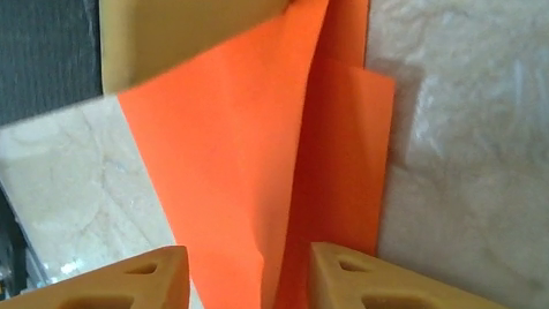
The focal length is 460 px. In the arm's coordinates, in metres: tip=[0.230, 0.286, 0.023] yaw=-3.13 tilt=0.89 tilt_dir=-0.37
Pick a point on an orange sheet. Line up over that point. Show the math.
Orange sheet: pixel (215, 123)
Where the gripper would land: (290, 246)
Offset right in the picture ≈ -0.029 m
Offset up in the picture ≈ 0.023 m
Picture right, in the arm's axes = (cos(yaw), sin(yaw)) = (cos(-3.13), sin(-3.13)) = (-1.000, -0.012)
Picture up, in the arm's axes = (-sin(yaw), cos(yaw)) = (0.012, -1.000)
Move = offset right × picture right + offset up × picture up = -0.029 × (-1.000, -0.012) + 0.023 × (0.012, -1.000) = (0.029, -0.023) m
Goal = tip + move = (0.230, 0.286) + (0.029, -0.023) = (0.259, 0.263) m
Distance to move = √(0.029² + (-0.023)²) = 0.037 m
Already lined up (within 0.02 m)? 0.037 ≥ 0.02, so no
